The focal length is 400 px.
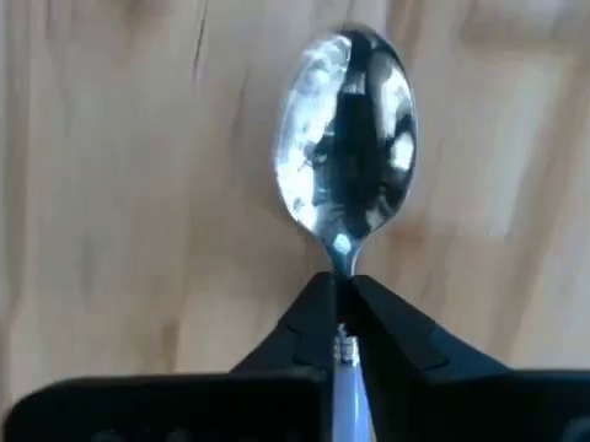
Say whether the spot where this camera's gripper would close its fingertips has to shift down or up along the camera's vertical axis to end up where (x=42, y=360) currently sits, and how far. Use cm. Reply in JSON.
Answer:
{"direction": "down", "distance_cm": 2.2}

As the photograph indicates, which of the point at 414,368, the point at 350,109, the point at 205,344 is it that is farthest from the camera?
the point at 205,344

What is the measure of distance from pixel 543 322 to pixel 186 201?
0.350 feet

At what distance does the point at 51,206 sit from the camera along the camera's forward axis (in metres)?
0.109

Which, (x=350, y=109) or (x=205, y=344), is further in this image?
(x=205, y=344)

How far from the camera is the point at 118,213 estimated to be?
0.109 m

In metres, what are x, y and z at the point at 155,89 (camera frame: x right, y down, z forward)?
(-0.035, -0.034, 0.103)

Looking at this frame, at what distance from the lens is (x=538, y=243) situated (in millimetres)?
106

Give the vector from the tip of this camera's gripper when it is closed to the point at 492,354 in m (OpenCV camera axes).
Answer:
(0.042, 0.020, 0.004)

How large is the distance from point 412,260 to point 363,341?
0.106 ft

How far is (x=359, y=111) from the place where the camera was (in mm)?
93

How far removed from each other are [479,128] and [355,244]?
0.147 feet

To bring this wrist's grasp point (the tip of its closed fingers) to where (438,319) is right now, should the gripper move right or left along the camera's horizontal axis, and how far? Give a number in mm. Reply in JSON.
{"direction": "right", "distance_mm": 25}

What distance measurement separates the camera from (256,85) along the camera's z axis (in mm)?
102

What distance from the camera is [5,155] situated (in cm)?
10.7

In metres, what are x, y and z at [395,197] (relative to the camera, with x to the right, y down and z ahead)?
(0.025, -0.006, 0.098)

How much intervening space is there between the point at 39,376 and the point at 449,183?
12.9cm

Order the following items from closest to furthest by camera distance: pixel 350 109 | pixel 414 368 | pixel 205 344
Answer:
pixel 414 368, pixel 350 109, pixel 205 344

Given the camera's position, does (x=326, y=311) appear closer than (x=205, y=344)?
Yes

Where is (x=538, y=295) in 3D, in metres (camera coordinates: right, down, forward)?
(0.070, 0.021, 0.109)

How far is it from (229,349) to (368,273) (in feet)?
0.149

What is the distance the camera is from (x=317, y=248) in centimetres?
10.9

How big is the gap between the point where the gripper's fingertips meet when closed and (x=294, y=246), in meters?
0.020

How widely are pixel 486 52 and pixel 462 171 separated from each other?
1.20 inches

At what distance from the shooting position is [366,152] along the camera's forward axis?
3.74 inches

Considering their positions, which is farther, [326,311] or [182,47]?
[182,47]

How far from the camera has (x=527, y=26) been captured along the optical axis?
96 millimetres
